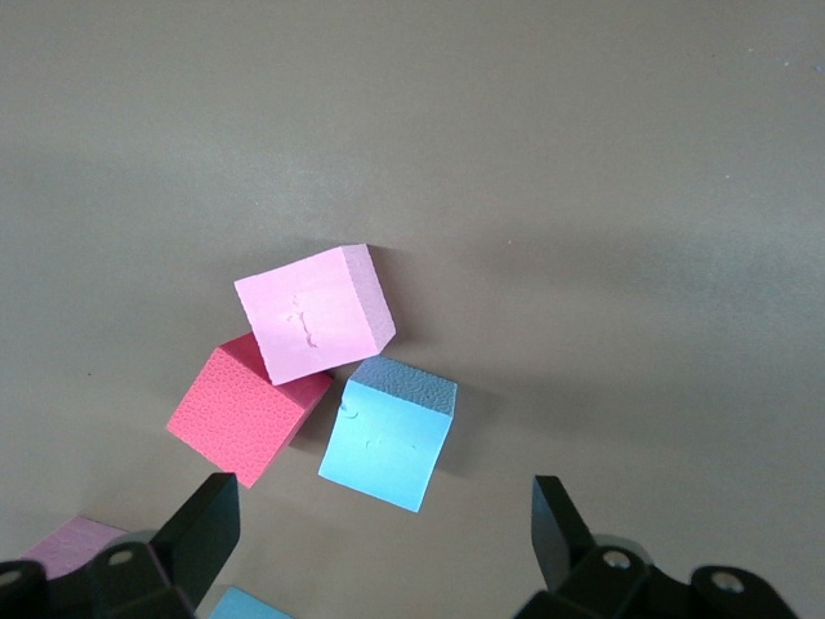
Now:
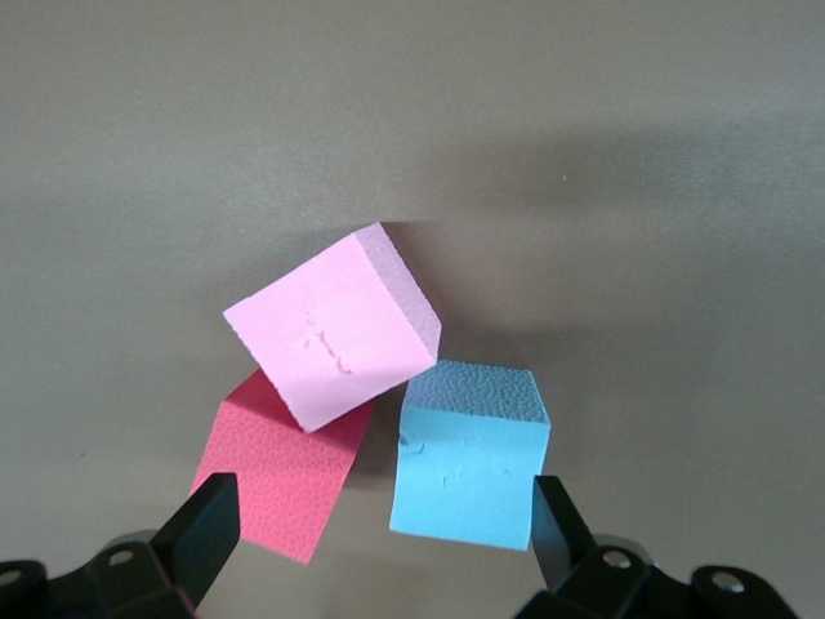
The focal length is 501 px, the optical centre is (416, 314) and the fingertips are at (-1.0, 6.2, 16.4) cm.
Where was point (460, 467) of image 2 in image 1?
[381, 436]
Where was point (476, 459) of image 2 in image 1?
[393, 432]
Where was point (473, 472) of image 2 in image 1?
[389, 442]
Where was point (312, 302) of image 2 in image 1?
[300, 289]
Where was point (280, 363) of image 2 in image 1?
[266, 328]
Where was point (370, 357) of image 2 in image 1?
[332, 338]
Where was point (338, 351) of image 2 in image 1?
[310, 329]
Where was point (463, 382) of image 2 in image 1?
[400, 377]
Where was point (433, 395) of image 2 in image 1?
[374, 379]
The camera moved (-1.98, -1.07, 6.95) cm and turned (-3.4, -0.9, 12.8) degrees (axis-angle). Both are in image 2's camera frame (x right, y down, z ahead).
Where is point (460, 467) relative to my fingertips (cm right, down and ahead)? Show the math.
Match in image 1: (381, 436)
Lens distortion: small
Without the rotation = (381, 436) rotated by (3.4, 0.9, -12.8) degrees = (413, 409)
Parallax in y = 409 - 467 = -58 px
Pixels from centre = 409 - 314 = 95 px
Depth = (focal length · move down - pixels from centre · move ahead) / parallax = (501 · (-1.07) - 95 · 6.95) / (-58) = (-536.07 - 660.25) / (-58) = -1196.32 / (-58) = 20.6 cm
Right of the camera = (x - centre x) · depth / focal length = (460 - 416) · 20.6 / 501 = 1.8 cm
Down from the camera = (y - centre y) · depth / focal length = (467 - 314) · 20.6 / 501 = 6.3 cm
Offset = (right, down, depth) - fingertips = (1.8, 6.3, 20.6) - (-1.0, 6.2, 16.4) = (2.8, 0.1, 4.2) cm
Between the fingers? no
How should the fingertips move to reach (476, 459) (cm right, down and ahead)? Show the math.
Match in image 1: (393, 432)
Lens distortion: small
Without the rotation = (393, 432) rotated by (3.4, 0.9, -12.8) degrees = (424, 402)
Parallax in y = 402 - 459 = -57 px
Pixels from centre = 402 - 314 = 88 px
Depth = (focal length · move down - pixels from centre · move ahead) / parallax = (501 · (-1.07) - 88 · 6.95) / (-57) = (-536.07 - 611.6) / (-57) = -1147.67 / (-57) = 20.1 cm
Right of the camera = (x - centre x) · depth / focal length = (476 - 416) · 20.1 / 501 = 2.4 cm
Down from the camera = (y - centre y) · depth / focal length = (459 - 314) · 20.1 / 501 = 5.8 cm
Offset = (right, down, depth) - fingertips = (2.4, 5.8, 20.1) - (-1.0, 6.2, 16.4) = (3.4, -0.4, 3.7) cm
Between the fingers? no
